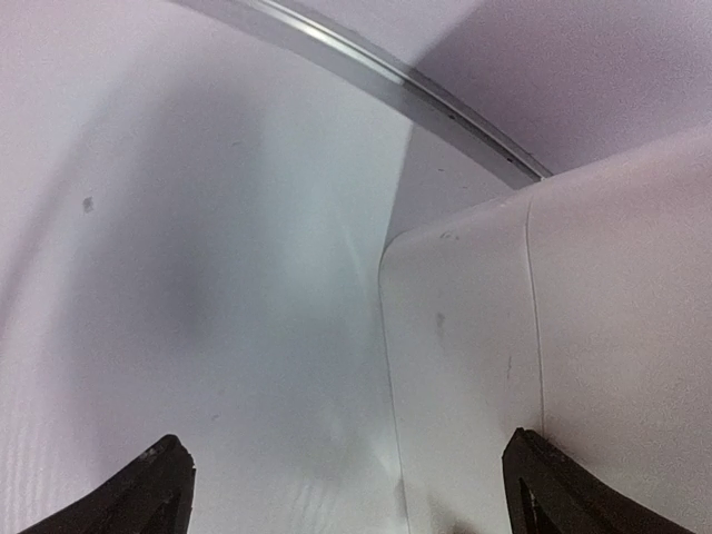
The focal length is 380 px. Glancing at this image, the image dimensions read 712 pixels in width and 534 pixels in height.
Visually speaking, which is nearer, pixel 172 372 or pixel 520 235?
pixel 520 235

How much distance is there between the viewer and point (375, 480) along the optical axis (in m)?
0.146

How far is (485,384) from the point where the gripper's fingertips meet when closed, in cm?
4.6

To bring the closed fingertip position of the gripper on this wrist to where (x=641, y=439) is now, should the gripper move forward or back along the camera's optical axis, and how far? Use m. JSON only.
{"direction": "back", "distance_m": 0.031}

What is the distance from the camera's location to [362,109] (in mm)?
168

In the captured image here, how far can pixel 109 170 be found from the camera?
11.5 cm

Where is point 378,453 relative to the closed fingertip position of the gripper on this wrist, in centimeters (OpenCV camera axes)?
(1.2, 2.7, 5.4)

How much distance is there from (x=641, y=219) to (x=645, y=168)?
1.2 centimetres

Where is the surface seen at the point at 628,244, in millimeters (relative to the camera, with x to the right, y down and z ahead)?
(60, -5, 67)

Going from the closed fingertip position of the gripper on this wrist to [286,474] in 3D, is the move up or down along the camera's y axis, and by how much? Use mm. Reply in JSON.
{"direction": "down", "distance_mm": 27}

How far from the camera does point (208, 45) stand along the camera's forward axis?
13.7cm

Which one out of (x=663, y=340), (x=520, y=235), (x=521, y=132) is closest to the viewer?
(x=663, y=340)

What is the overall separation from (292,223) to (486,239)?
0.241 feet

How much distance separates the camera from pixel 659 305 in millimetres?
62

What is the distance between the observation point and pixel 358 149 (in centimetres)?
16.4

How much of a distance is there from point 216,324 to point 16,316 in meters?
0.073

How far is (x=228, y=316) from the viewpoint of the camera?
0.423 ft

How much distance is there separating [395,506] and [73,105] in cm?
21.3

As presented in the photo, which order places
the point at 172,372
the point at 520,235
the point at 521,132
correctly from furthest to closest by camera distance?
the point at 521,132
the point at 172,372
the point at 520,235

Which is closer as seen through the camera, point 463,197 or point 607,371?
point 607,371

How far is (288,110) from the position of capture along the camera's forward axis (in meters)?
0.150

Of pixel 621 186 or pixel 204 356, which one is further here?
pixel 204 356

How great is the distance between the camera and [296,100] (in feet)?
0.500

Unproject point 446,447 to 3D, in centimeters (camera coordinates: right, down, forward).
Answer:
(3.5, 6.4, 12.4)

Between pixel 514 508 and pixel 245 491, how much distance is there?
9.3 cm

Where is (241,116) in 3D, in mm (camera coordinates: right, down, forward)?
(-42, -61, 141)

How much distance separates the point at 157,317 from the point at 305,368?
5.7 cm
